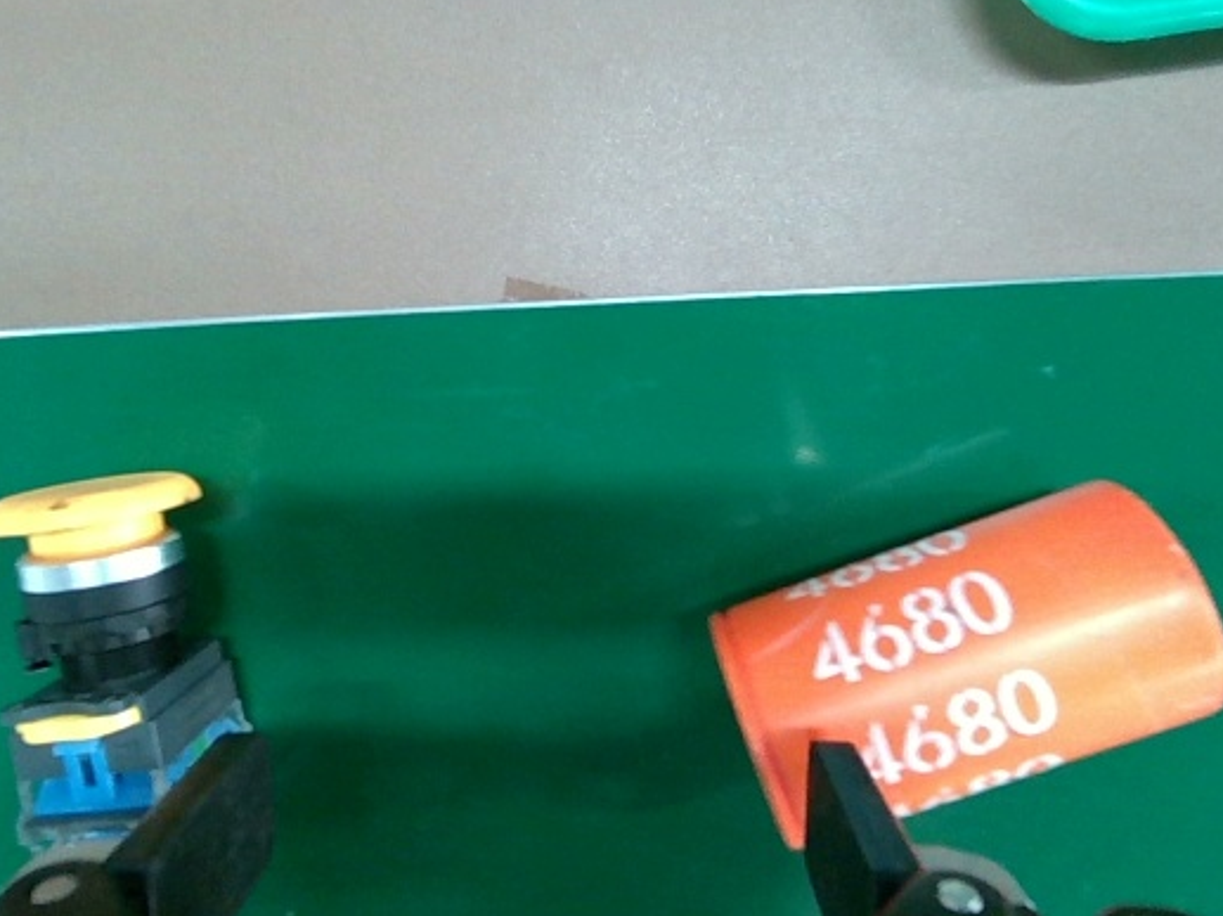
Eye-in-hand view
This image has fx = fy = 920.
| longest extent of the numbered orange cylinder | 8.7 centimetres |
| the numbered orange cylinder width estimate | 4.6 centimetres |
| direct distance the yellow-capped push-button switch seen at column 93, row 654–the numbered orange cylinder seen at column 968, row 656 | 16.2 centimetres |
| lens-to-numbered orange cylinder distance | 16.2 centimetres |
